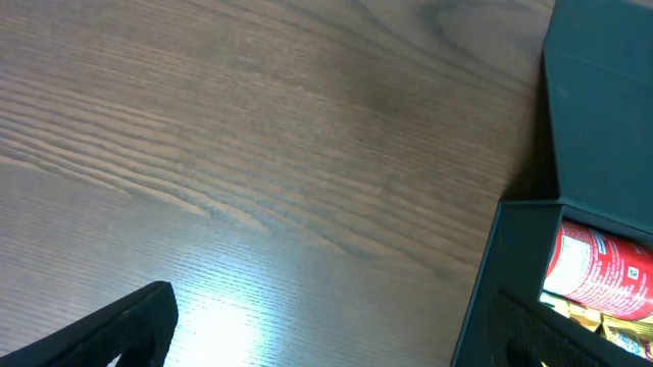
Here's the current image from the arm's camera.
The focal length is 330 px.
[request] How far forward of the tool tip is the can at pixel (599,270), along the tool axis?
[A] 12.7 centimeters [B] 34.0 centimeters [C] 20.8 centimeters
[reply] A
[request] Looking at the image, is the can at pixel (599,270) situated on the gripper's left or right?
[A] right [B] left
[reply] A
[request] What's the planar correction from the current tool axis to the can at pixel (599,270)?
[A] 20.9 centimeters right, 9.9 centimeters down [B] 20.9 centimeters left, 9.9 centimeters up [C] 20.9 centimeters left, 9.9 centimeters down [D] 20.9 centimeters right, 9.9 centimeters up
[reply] A
